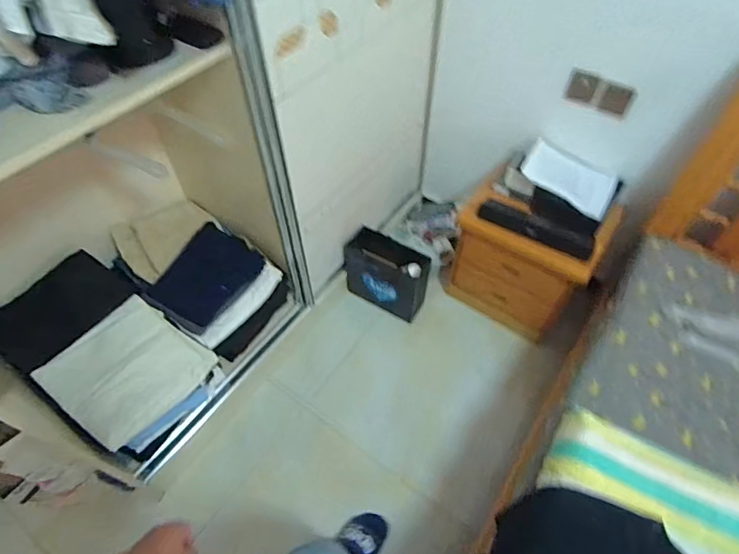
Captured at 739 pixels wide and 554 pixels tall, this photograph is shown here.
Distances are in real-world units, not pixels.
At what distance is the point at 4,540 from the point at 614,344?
1945 millimetres

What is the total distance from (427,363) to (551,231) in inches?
29.66

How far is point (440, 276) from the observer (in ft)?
6.665

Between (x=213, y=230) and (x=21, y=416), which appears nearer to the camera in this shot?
(x=21, y=416)

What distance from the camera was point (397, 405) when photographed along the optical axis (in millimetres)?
1907

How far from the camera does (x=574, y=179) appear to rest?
64.69 inches

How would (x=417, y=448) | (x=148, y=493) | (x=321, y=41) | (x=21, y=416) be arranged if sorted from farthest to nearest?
(x=417, y=448) → (x=148, y=493) → (x=21, y=416) → (x=321, y=41)

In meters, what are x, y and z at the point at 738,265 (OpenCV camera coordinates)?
(1.237, -0.040, 1.483)

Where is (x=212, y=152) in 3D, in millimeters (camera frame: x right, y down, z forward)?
(-634, -504, 1789)

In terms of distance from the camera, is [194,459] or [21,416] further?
[194,459]

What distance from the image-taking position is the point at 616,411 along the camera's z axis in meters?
1.149

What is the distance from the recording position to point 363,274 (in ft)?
6.104

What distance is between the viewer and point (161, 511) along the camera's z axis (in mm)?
1607

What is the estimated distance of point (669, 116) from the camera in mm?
1439

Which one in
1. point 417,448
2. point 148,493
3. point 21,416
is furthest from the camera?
point 417,448

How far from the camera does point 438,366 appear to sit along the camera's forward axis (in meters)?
1.927

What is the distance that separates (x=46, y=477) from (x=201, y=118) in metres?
1.308

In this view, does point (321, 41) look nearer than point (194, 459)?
Yes

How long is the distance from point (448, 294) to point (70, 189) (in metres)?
1.504

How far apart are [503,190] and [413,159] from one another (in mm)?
502

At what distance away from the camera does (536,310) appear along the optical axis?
1736 millimetres

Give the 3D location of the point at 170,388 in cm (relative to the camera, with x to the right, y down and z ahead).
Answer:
(-61.7, 34.5, 137.2)

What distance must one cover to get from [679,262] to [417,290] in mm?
902
